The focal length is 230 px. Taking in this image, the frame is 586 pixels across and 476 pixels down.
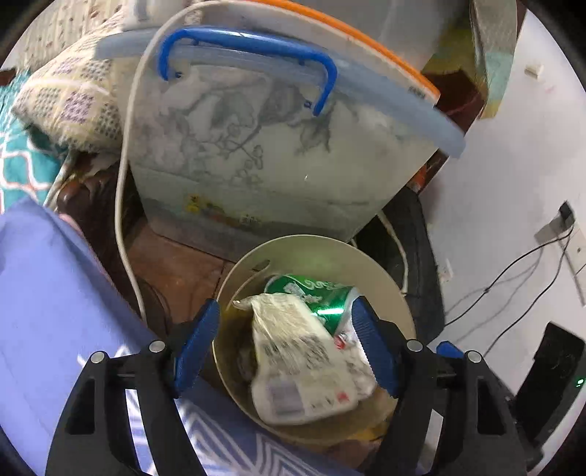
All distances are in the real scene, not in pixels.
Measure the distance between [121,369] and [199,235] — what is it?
33.9 centimetres

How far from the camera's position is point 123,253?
19.5 cm

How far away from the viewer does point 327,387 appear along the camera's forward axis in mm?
143

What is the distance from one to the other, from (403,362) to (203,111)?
0.256m

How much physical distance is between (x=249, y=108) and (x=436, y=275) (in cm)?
68.2

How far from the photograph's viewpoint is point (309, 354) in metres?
0.162

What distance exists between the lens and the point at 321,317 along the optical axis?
20.3 centimetres

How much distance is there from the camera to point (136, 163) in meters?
0.268

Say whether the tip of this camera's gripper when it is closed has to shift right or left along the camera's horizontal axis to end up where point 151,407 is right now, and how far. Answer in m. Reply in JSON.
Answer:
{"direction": "left", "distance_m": 0.038}

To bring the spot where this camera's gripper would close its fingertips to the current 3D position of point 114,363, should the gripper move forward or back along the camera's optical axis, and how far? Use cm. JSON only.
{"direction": "back", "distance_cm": 7.1}

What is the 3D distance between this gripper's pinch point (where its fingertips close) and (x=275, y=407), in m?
0.083

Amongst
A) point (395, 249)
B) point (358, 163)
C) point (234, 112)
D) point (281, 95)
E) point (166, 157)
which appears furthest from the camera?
point (395, 249)

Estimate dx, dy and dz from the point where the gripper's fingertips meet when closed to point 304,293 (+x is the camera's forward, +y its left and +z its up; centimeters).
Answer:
(9.8, -1.8, -1.5)

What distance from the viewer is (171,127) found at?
0.689 feet

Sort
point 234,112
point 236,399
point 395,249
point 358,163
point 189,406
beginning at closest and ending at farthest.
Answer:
point 189,406
point 236,399
point 234,112
point 358,163
point 395,249

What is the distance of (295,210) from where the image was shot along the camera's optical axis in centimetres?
28.5

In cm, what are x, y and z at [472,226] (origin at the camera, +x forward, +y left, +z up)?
(59.6, -65.5, 6.6)

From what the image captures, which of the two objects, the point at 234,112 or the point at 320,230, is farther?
the point at 320,230

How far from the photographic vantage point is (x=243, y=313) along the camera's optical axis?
200mm

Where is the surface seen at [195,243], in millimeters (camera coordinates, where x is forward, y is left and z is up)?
(408, 177, 4)

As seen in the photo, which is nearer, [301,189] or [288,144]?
[288,144]

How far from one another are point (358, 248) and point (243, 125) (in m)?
0.468

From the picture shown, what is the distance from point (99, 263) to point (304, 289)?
262 mm

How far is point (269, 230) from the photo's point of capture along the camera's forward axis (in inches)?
12.78

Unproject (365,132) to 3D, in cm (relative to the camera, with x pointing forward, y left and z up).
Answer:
(18.8, -7.5, 10.8)

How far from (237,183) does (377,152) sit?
0.543ft

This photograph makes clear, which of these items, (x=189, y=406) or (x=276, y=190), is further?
(x=276, y=190)
